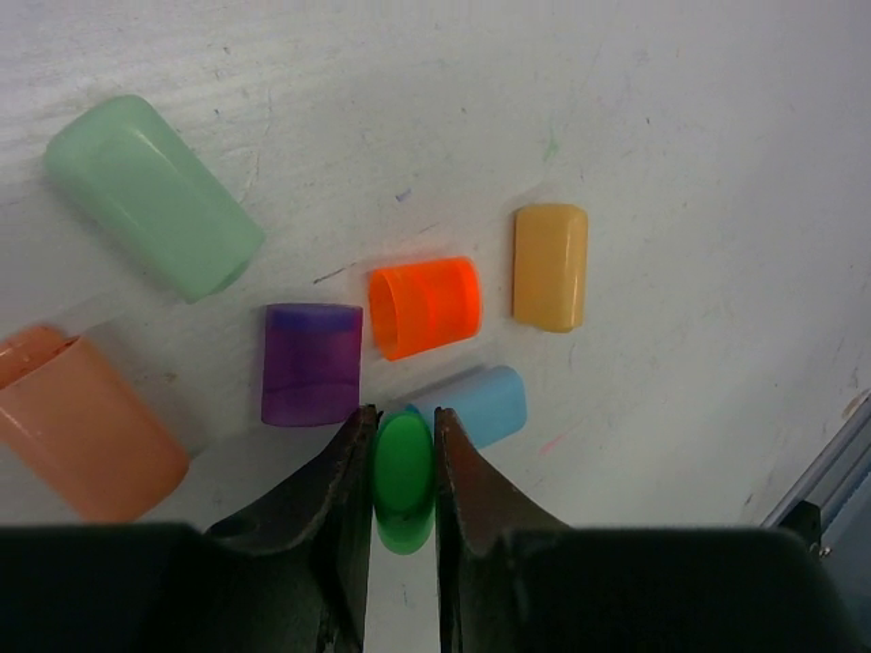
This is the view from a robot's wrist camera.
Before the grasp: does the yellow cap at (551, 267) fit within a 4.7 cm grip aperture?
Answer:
yes
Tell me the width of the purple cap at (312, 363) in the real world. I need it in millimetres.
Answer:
Something like 25 mm.
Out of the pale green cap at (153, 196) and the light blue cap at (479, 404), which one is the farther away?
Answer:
That would be the light blue cap.
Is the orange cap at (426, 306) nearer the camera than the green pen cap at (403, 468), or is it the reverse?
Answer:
The green pen cap is closest.
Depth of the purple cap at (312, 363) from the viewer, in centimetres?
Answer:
13.6 cm or so.
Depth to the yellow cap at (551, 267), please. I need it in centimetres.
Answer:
The yellow cap at (551, 267) sits about 17.4 cm away.
